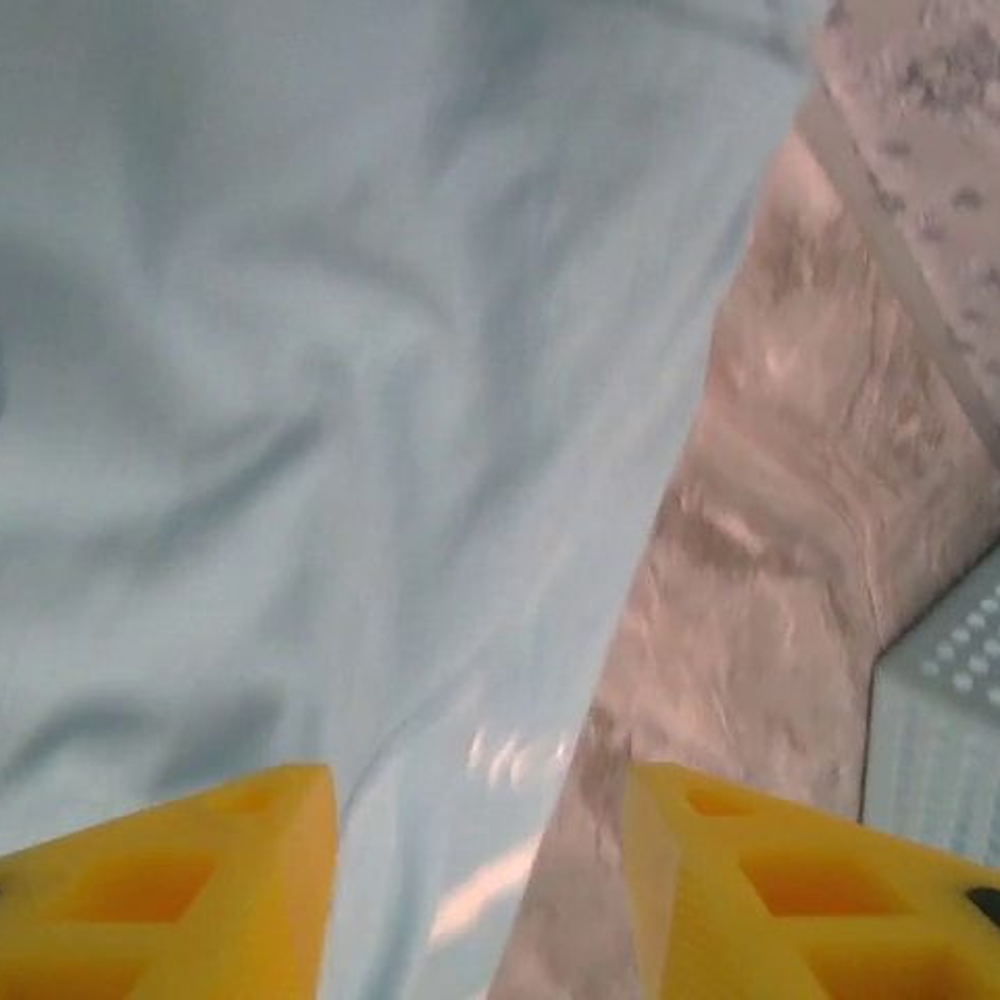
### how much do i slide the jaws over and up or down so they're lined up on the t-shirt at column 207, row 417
left by 0.051 m, up by 0.019 m

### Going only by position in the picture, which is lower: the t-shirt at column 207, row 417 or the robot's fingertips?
the robot's fingertips

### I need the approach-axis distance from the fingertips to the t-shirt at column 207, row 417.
roughly 0.077 m

